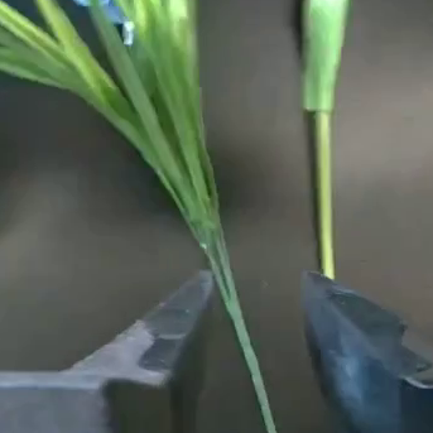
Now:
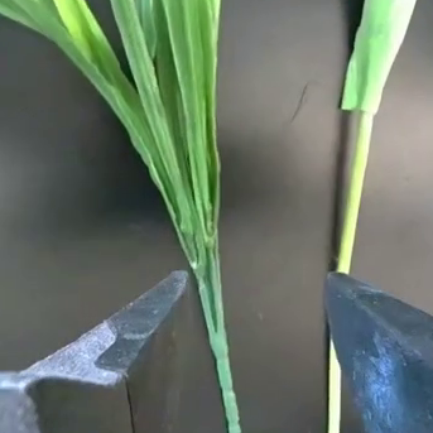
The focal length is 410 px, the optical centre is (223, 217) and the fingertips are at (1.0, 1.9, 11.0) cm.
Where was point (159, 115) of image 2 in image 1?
[159, 136]
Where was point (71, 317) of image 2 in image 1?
[121, 299]
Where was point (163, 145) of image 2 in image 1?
[165, 158]
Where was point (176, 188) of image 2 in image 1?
[181, 190]
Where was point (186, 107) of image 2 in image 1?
[178, 128]
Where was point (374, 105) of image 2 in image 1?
[328, 104]
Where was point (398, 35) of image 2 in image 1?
[337, 48]
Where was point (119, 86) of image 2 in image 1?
[130, 120]
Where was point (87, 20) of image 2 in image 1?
[101, 76]
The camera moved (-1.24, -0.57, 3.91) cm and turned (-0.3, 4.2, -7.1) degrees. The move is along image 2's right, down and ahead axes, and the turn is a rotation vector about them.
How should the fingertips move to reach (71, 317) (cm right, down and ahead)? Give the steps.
In image 1: (121, 299)
Lens distortion: small
Without the rotation = (121, 299) rotated by (0.3, -4.2, 7.1) degrees = (79, 283)
Shift in y = 283 - 317 = -34 px
Pixels from centre = 283 - 217 = 66 px
Depth = (focal length · move down - pixels from centre · move ahead) / shift = (410 · (-0.57) - 66 · 3.91) / (-34) = (-233.7 - 258.06) / (-34) = -491.76 / (-34) = 14.5 cm
Right of the camera = (x - centre x) · depth / focal length = (71 - 223) · 14.5 / 410 = -5.4 cm
Down from the camera = (y - centre y) · depth / focal length = (317 - 217) · 14.5 / 410 = 3.5 cm
From the fingertips = (right, down, depth) - fingertips = (-5.4, 3.5, 14.5) - (1.0, 1.9, 11.0) = (-6.4, 1.6, 3.5) cm
If I closed now, would that point be between the fingertips? no
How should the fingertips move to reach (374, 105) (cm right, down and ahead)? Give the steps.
In image 1: (328, 104)
Lens distortion: small
Without the rotation = (328, 104) rotated by (0.3, -4.2, 7.1) degrees = (310, 115)
Shift in x = 310 - 374 = -64 px
Pixels from centre = 310 - 223 = 87 px
Depth = (focal length · move right - pixels from centre · move ahead) / shift = (410 · (-1.24) - 87 · 3.91) / (-64) = (-508.4 - 340.17) / (-64) = -848.57 / (-64) = 13.3 cm
Right of the camera = (x - centre x) · depth / focal length = (374 - 223) · 13.3 / 410 = 4.9 cm
Down from the camera = (y - centre y) · depth / focal length = (105 - 217) · 13.3 / 410 = -3.6 cm
From the fingertips = (right, down, depth) - fingertips = (4.9, -3.6, 13.3) - (1.0, 1.9, 11.0) = (3.9, -5.5, 2.3) cm
If I closed now, would that point be between the fingertips? no
